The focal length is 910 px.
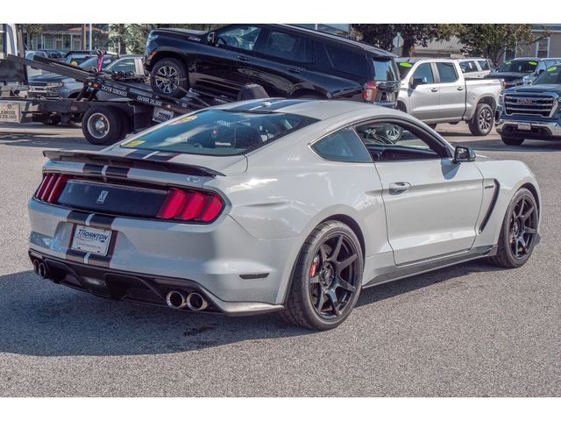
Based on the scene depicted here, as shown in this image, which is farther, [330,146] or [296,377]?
[330,146]

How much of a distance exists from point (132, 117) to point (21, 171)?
4.85 metres

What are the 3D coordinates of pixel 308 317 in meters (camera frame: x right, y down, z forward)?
(0.17, 0.66, 5.59)

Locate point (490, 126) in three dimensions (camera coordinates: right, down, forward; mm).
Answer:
(5519, -2201, 23891)

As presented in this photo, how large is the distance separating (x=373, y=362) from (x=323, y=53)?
12.1 metres

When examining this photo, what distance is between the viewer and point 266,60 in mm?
16719

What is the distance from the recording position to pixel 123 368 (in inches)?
193

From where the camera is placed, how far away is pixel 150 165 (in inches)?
210

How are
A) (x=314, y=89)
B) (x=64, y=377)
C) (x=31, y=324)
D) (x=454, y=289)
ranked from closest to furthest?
(x=64, y=377) → (x=31, y=324) → (x=454, y=289) → (x=314, y=89)

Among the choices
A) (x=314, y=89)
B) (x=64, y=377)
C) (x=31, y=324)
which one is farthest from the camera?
(x=314, y=89)

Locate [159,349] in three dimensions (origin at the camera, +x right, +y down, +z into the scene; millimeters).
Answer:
(-702, 809, 5293)

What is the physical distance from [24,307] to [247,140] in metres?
1.92

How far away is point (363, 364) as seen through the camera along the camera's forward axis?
16.6 ft

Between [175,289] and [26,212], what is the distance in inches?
213

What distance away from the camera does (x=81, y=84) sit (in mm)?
22922

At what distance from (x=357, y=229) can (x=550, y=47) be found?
6424cm

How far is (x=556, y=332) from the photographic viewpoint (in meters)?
5.78

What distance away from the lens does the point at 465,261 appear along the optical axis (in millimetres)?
7777

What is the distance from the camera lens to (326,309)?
5781mm

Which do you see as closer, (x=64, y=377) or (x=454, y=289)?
(x=64, y=377)

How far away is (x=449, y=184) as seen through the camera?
6.81 metres

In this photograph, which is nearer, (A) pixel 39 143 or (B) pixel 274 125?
(B) pixel 274 125

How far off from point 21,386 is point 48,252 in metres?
1.26
